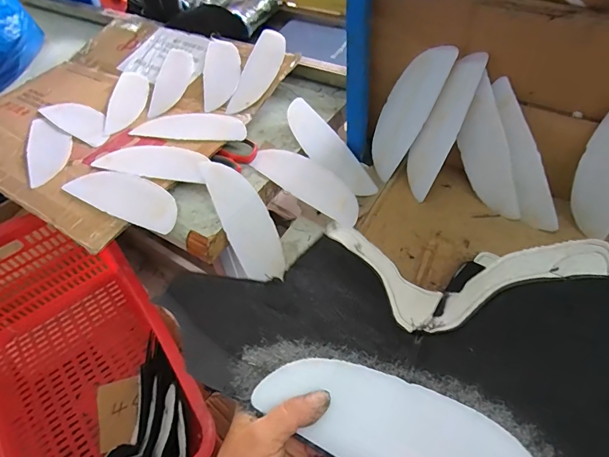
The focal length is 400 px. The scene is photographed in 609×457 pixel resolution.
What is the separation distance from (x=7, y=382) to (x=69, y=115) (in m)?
0.555

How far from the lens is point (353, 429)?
294 millimetres

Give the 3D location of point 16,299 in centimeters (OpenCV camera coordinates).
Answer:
(-61.4, 15.2, 84.7)

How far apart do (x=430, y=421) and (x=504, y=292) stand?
117 millimetres

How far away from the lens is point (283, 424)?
0.929 feet

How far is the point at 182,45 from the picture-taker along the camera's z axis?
851 mm

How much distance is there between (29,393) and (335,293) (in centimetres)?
77.7

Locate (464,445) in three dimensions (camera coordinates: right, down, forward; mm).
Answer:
(106, 145, 264)

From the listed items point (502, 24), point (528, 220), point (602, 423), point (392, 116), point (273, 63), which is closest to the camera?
point (602, 423)

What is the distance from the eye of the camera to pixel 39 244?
0.798 metres

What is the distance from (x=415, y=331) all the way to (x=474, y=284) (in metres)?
0.066

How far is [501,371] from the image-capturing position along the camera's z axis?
0.283m

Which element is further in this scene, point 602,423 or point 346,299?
point 346,299

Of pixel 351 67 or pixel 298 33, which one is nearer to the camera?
pixel 351 67

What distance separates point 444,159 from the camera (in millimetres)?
569

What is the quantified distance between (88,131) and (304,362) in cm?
60.1

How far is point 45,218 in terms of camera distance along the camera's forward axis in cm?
54.6

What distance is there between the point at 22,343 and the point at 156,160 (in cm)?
57.8

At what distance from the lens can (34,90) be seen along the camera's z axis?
0.834 meters

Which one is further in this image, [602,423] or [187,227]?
[187,227]

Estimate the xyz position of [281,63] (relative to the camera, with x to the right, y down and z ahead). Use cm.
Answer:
(-4.1, -30.1, 72.2)

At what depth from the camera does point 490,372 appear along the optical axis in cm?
28.7

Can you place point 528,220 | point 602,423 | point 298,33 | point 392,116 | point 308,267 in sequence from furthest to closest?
point 298,33 > point 392,116 > point 528,220 > point 308,267 > point 602,423
